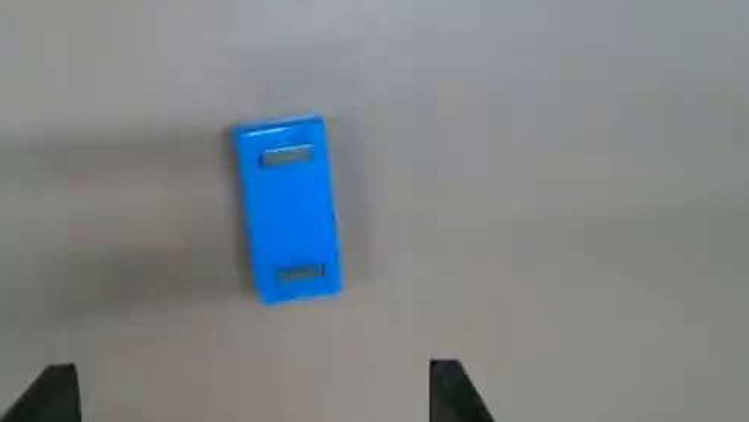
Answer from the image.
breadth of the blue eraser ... 0.057 m
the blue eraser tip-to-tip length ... 0.113 m
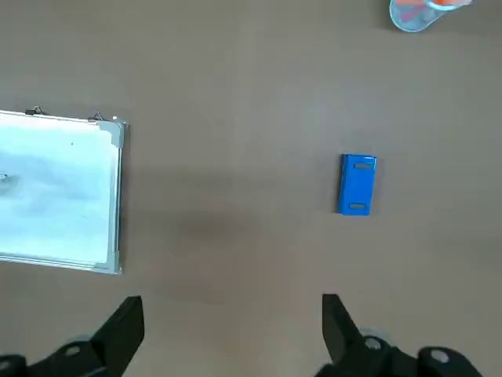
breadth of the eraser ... 0.058 m
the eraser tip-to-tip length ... 0.109 m
